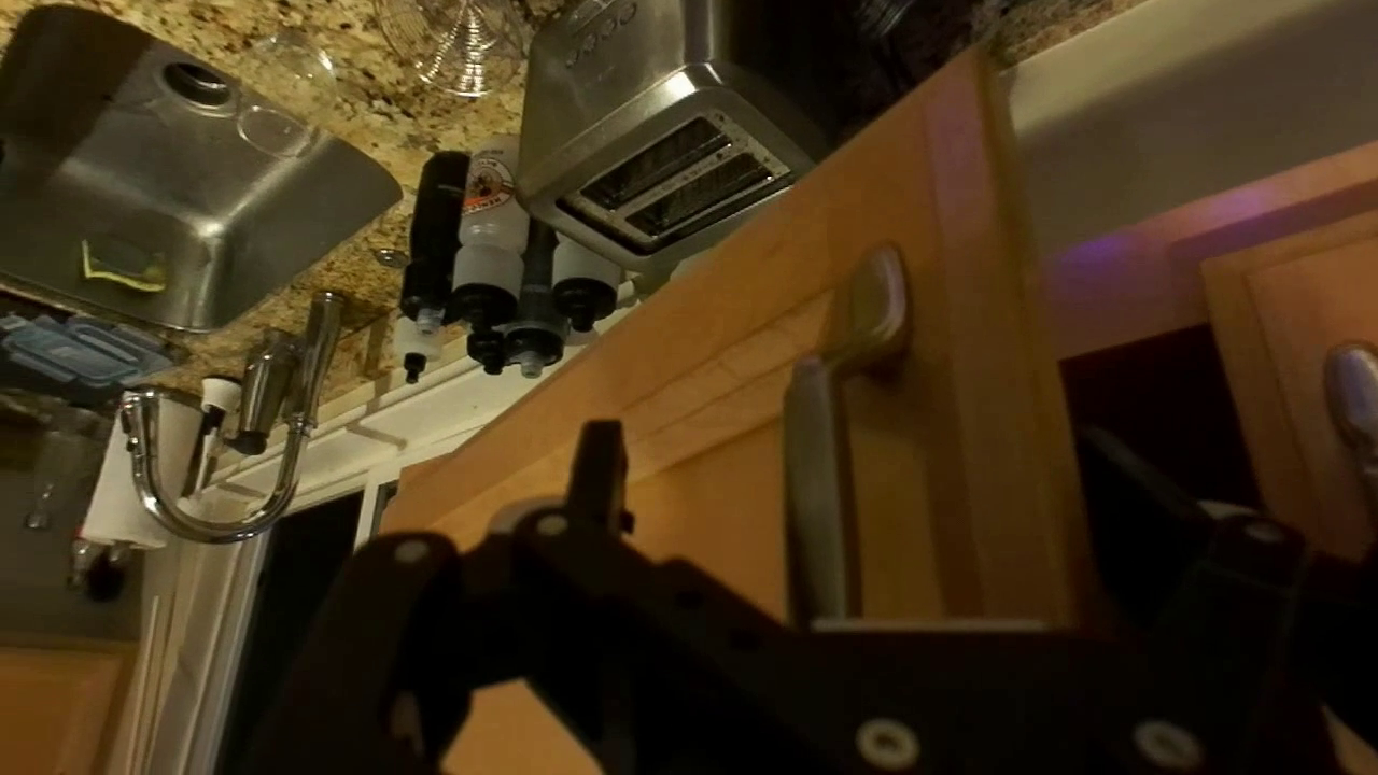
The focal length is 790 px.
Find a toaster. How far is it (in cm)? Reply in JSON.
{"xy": [676, 114], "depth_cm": 60.8}
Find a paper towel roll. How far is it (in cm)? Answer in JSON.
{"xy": [116, 518], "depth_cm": 153.3}
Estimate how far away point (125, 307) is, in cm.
138.7
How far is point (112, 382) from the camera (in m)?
1.546
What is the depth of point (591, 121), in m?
0.648
